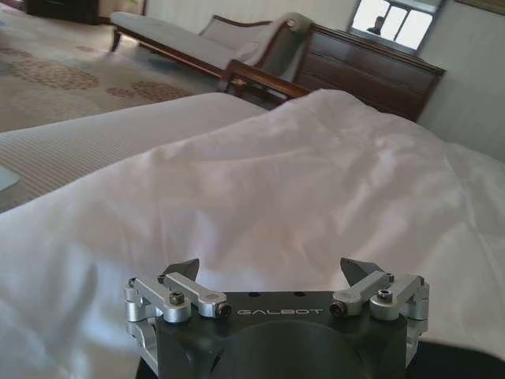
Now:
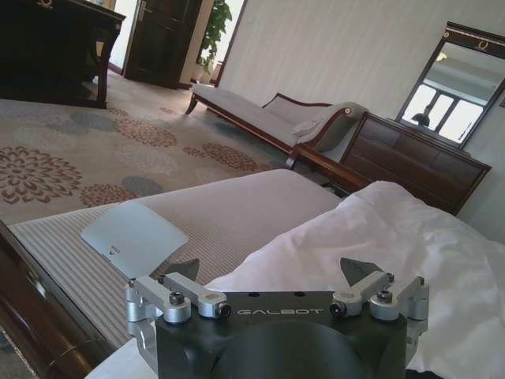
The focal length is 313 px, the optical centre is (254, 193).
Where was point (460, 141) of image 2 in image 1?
[415, 47]
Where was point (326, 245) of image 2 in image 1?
[225, 156]
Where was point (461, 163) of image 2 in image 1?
[416, 71]
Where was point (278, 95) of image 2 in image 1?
[215, 17]
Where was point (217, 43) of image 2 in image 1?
out of view
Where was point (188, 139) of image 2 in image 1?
[114, 79]
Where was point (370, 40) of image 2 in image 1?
out of view
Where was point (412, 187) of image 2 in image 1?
[368, 104]
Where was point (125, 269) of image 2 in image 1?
out of view
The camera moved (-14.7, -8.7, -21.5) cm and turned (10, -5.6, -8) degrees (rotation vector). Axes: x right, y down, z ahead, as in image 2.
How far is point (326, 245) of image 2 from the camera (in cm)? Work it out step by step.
Same point in image 1: (225, 156)
Lens distortion: small
With the camera's turn undone = (225, 156) rotated by (-10, 5.6, 8) degrees = (257, 209)
Parallax in x = 257 - 326 = -69 px
Pixels from centre = 257 - 254 = 3 px
Depth = (focal length * move right - pixels from centre * move ahead) / parallax = (313 * (-14.7) - 3 * (-21.5)) / (-69) = (-4601.1 - (-64.5)) / (-69) = -4536.6 / (-69) = 65.7 cm
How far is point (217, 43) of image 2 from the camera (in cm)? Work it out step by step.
Same point in image 1: out of view, so can't triangulate
Depth by eye: about 518.8 cm
